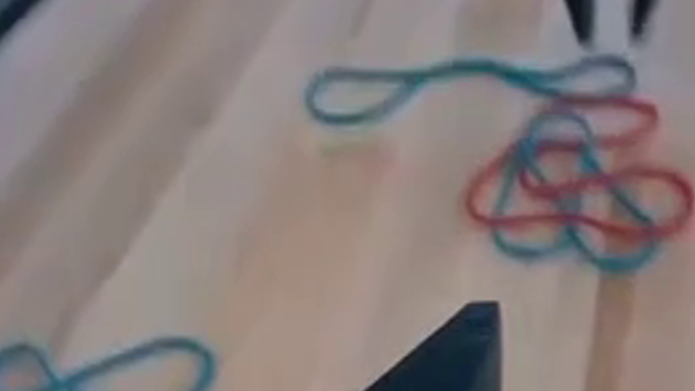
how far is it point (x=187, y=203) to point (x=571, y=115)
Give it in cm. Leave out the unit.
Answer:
16
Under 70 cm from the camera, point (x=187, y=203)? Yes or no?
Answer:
yes
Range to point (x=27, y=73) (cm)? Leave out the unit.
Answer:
46
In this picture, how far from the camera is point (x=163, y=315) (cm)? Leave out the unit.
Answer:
33
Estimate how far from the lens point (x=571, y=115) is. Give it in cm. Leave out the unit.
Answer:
35
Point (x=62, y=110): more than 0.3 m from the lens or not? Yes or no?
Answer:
yes
